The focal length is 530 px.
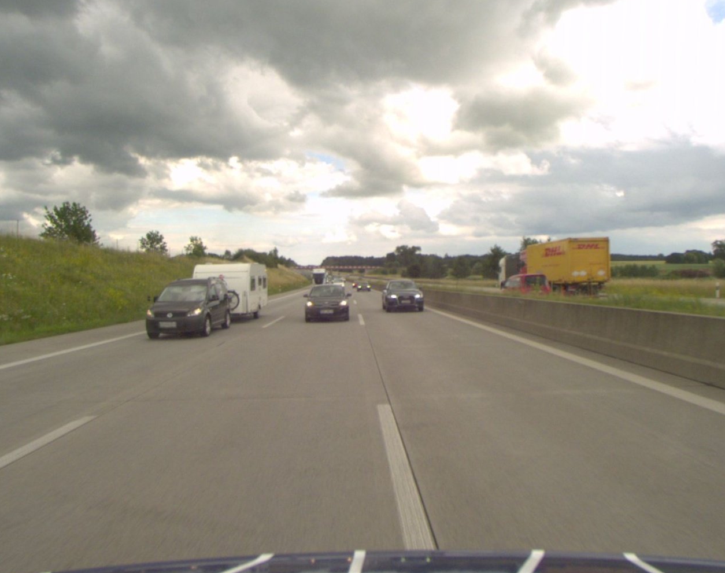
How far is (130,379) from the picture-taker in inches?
374

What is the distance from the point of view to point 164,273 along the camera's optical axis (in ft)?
167

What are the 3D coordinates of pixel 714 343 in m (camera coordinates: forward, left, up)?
(7.10, -4.76, -0.77)

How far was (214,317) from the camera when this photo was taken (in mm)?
16392

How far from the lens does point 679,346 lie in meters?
7.84

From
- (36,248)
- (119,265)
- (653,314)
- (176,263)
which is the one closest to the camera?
(653,314)

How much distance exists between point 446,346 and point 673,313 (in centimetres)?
482

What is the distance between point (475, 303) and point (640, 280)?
35.5 m

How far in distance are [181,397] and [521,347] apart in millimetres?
7707

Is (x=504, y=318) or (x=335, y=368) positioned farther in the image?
(x=504, y=318)

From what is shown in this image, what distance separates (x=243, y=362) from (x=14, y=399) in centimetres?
407

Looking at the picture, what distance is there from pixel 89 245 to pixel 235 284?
101 ft

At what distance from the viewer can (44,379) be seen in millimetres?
9831

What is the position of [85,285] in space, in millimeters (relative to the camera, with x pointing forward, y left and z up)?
(31856, 16706, 30)

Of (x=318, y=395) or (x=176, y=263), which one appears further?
(x=176, y=263)

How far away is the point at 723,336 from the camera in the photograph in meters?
6.94

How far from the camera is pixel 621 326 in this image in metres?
9.56

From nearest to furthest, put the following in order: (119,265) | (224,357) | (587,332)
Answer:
(587,332) < (224,357) < (119,265)

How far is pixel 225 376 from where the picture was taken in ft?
31.1

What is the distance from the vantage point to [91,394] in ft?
27.0

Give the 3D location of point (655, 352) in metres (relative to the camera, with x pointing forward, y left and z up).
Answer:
(8.40, -4.69, -1.05)

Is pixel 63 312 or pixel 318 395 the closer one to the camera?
pixel 318 395

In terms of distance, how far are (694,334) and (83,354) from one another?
1303 centimetres
